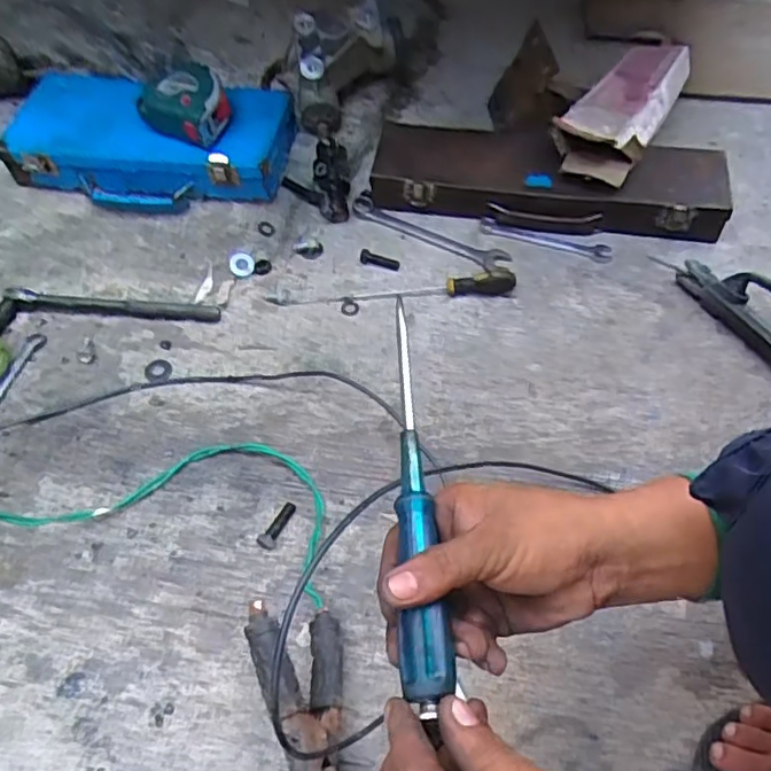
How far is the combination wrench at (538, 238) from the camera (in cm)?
80.1
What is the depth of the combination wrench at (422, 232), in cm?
79.5
